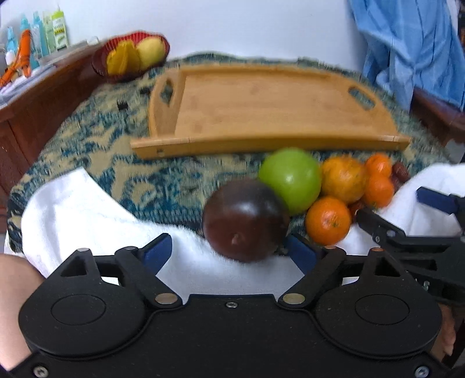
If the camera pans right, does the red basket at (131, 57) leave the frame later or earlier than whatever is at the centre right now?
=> earlier
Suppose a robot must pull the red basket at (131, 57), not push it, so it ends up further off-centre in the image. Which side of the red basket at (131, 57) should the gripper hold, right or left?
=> left
